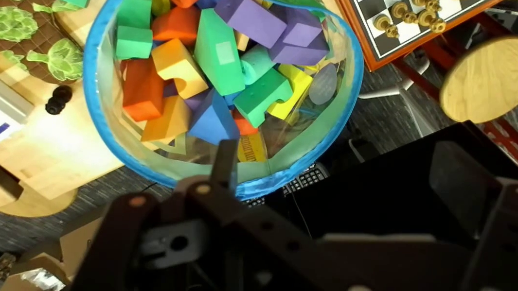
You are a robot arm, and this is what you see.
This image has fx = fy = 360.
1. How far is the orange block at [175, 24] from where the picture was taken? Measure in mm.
410 mm.
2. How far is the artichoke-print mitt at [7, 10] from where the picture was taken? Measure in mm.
538 mm.
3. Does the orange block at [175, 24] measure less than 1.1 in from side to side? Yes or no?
No.
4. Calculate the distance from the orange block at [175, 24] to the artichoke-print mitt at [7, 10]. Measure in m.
0.319 m.
